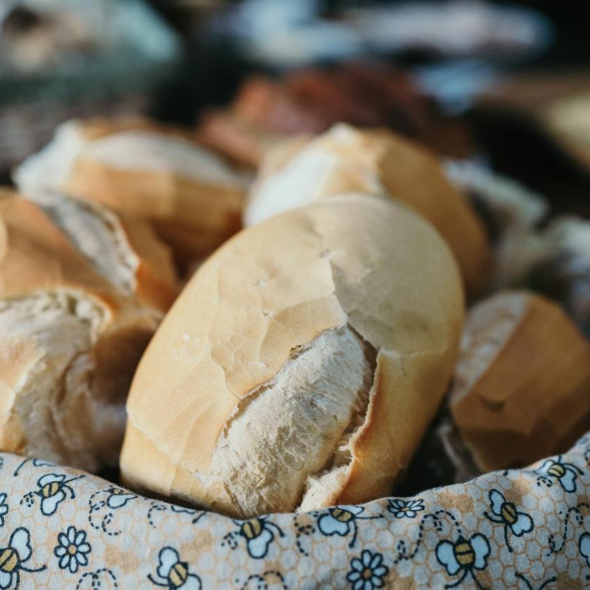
The breadth of the crusty bread roll at (299,362) is about 3.3 inches.
